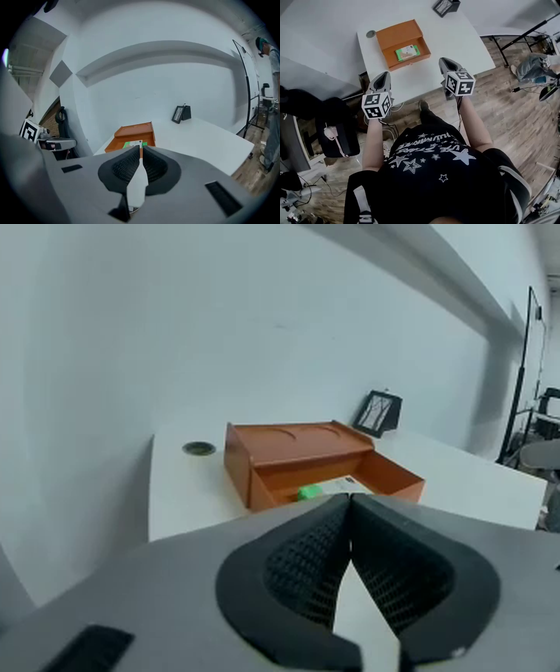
> depth from camera for the little round disc @ (199,449)
Approximately 0.550 m.
> What's the length of the vector from the orange container @ (316,450) to point (409,496)?
Approximately 0.176 m.
> I want to know how far the white table @ (471,481) is from the camera.
Approximately 0.453 m.
> How far off is the orange container @ (316,450) from whoever took this picture?
Approximately 0.422 m.
> Depth comparison between point (409,496) and point (232,327): which is farther?
Point (232,327).
> which is nearer, point (264,258) or point (420,437)
Point (264,258).
